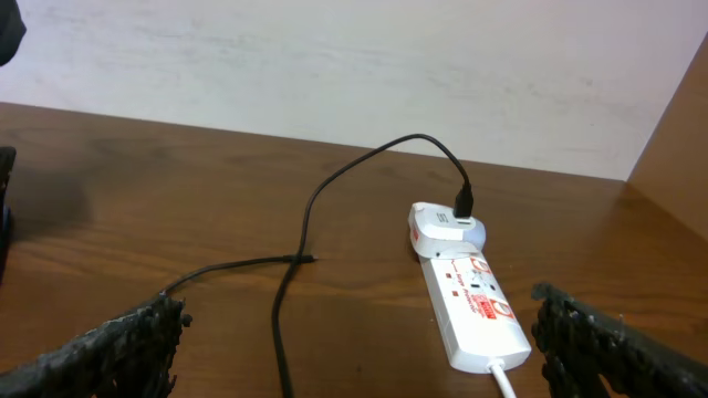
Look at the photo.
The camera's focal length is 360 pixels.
Query: For point (x=84, y=286) and point (x=42, y=364), whose distance to the camera is larger?
(A) point (x=42, y=364) (B) point (x=84, y=286)
Result: B
Query: Does point (x=520, y=324) appear deeper in the image than point (x=666, y=104)?
(A) No (B) Yes
Result: A
Query: Estimate how far from the lens point (x=461, y=178) is.
(A) 25.3 cm (B) 54.8 cm
Result: B
Query: Depth estimate for point (x=45, y=197), please.
(A) 38.3 cm (B) 25.7 cm
Result: A
Query: Depth estimate for point (x=630, y=189), please.
(A) 60.0 cm (B) 32.8 cm (C) 17.9 cm (D) 109.8 cm
Result: A
Query: Estimate the distance that separates point (x=84, y=286) and point (x=630, y=189).
(A) 76.0 cm (B) 53.1 cm
Result: A
